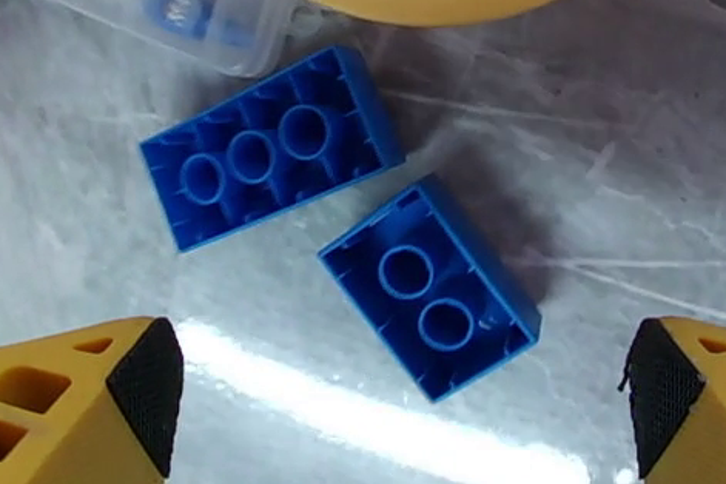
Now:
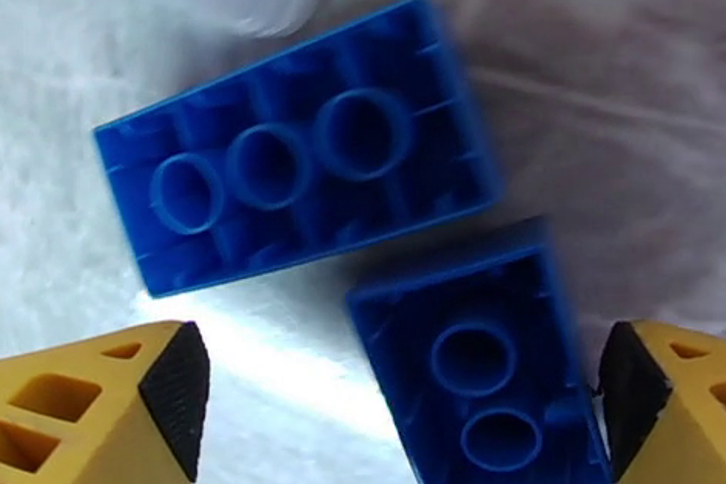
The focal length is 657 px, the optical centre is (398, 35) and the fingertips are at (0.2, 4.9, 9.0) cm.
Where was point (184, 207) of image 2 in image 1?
[201, 188]
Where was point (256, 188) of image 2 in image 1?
[245, 171]
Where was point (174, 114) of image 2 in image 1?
[192, 130]
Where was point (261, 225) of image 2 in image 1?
[249, 194]
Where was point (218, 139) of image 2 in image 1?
[220, 143]
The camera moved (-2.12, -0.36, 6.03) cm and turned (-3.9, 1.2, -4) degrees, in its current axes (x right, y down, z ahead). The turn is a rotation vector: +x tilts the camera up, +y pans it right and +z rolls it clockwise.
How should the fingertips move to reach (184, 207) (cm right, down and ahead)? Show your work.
Match in image 1: (201, 188)
Lens distortion: small
With the camera's turn undone = (201, 188) rotated by (3.9, -1.2, 4) degrees = (180, 128)
Shift in y = 128 − 207 = -79 px
Pixels from centre = 128 − 35 = 93 px
Depth = (focal length × move down − pixels from centre × move ahead) / shift = (657 × (-0.36) − 93 × 6.03) / (-79) = (-236.52 − 560.79) / (-79) = -797.31 / (-79) = 10.1 cm
Right of the camera ≈ -3.5 cm
Down from the camera ≈ 2.8 cm
Offset = (right, down, depth) − fingertips = (-3.5, 2.8, 10.1) − (0.2, 4.9, 9.0) = (-3.7, -2.1, 1.1) cm
Would closing now pinch that exact spot? no
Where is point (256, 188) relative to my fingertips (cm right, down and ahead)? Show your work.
Match in image 1: (245, 171)
Lens distortion: small
With the camera's turn undone = (245, 171) rotated by (3.9, -1.2, 4) degrees = (225, 114)
Shift in y = 114 − 188 = -74 px
Pixels from centre = 114 − 35 = 79 px
Depth = (focal length × move down − pixels from centre × move ahead) / shift = (657 × (-0.36) − 79 × 6.03) / (-74) = (-236.52 − 476.37) / (-74) = -712.89 / (-74) = 9.6 cm
Right of the camera = (x − centre x) × depth / focal length = (256 − 398) × 9.6 / 657 = -2.1 cm
Down from the camera = (y − centre y) × depth / focal length = (188 − 35) × 9.6 / 657 = 2.2 cm
Offset = (right, down, depth) − fingertips = (-2.1, 2.2, 9.6) − (0.2, 4.9, 9.0) = (-2.3, -2.7, 0.6) cm
Would closing now pinch that exact spot? no
